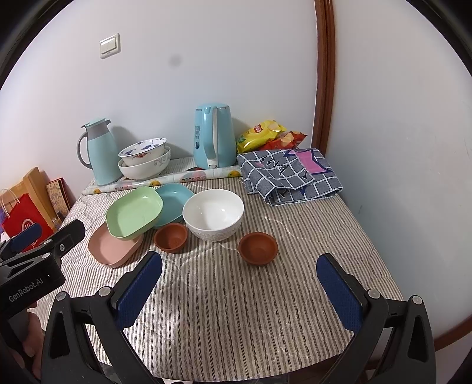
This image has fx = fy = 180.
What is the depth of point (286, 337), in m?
0.21
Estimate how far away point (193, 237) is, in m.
0.37
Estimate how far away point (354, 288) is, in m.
0.07
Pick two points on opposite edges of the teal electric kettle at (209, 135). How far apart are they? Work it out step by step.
Real size ≈ 12.8 cm
Endpoints: (193, 137), (234, 134)
Size in the image = √((234 − 193)² + (137 − 134)²) = 41 px
